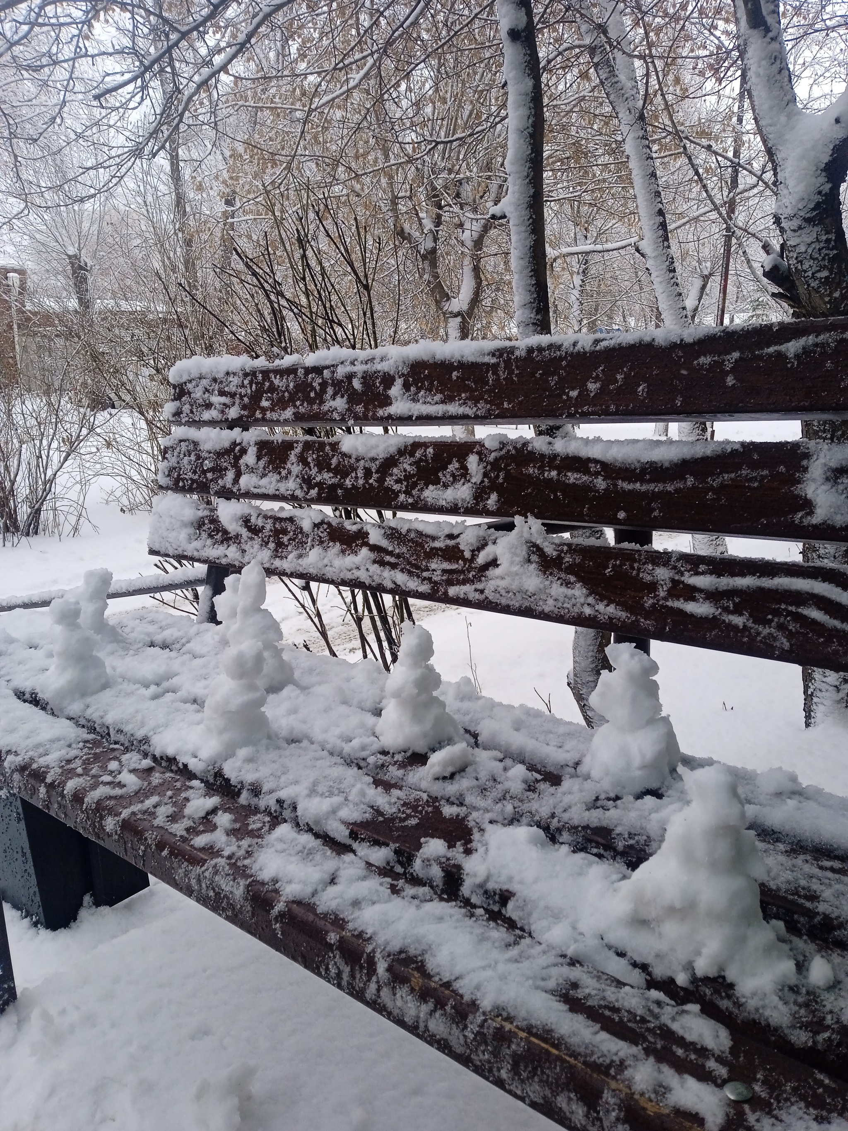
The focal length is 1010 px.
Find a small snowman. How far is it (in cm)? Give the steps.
Position in the image: (630, 726)
Opposite edges: (627, 644), (633, 794)
Apparent span = √((633 − 627)² + (794 − 644)²) = 150 px
Physical span ≈ 15.6 cm
Distance from the camera = focal length × physical span / apparent span = 1010 × 15.6 / 150 = 105.0 cm
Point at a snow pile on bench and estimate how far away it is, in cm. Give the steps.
Position in the image: (707, 896)
Opposite edges: (691, 771), (716, 975)
Apparent span = √((716 − 691)² + (975 − 771)²) = 206 px
Physical span ≈ 16.3 cm
Distance from the camera = focal length × physical span / apparent span = 1010 × 16.3 / 206 = 79.9 cm
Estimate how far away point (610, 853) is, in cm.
92.3
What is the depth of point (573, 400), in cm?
121.8
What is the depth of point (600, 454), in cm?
120.8
